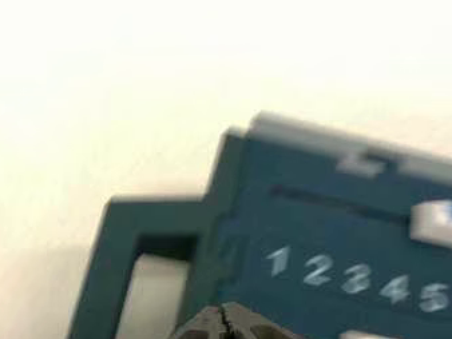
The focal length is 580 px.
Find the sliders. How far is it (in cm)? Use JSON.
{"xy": [443, 223], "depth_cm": 21.0}
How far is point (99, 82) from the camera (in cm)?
33.4
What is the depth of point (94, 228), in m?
0.304
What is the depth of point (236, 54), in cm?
34.8
